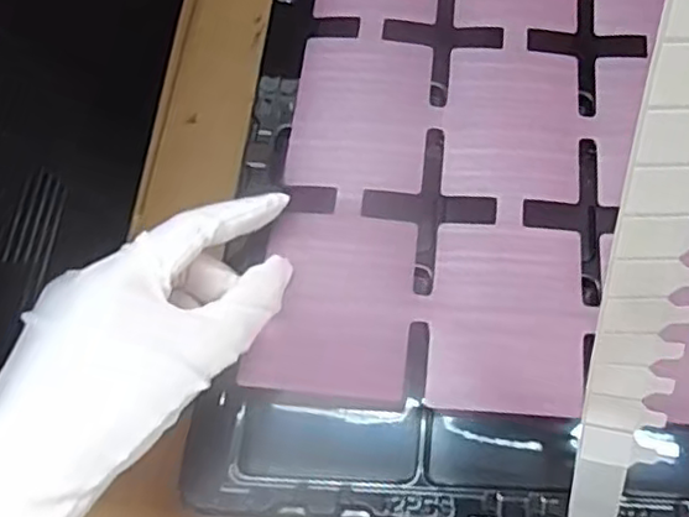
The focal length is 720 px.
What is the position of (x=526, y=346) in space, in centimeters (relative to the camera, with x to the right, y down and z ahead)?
(8.7, 4.1, 34.2)

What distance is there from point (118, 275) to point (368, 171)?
134 mm

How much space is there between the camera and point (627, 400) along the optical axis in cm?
26.2

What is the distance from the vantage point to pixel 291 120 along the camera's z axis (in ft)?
1.285

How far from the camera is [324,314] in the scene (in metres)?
0.351

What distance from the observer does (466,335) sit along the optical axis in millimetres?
348

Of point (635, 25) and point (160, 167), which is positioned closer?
point (635, 25)

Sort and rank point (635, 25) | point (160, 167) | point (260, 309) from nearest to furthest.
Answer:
point (260, 309)
point (635, 25)
point (160, 167)

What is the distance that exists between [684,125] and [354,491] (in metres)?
0.233

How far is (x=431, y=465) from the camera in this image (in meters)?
0.335

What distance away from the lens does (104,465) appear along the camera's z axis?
0.294 metres

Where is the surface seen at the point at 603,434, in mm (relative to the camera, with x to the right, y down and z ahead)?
(101, 68, 280)

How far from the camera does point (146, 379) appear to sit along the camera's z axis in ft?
0.995

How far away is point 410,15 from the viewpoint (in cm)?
40.0

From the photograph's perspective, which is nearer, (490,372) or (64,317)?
(64,317)

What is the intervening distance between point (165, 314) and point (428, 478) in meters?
0.133

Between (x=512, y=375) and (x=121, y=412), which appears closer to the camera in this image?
(x=121, y=412)

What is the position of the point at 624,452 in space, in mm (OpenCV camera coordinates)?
(109, 74, 279)

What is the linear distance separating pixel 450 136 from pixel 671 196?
210 mm

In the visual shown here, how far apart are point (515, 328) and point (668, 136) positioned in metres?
0.196

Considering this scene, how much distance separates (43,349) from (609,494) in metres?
0.227

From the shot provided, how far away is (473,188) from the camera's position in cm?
36.8

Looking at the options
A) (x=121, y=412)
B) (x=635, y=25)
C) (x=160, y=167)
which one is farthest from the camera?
(x=160, y=167)
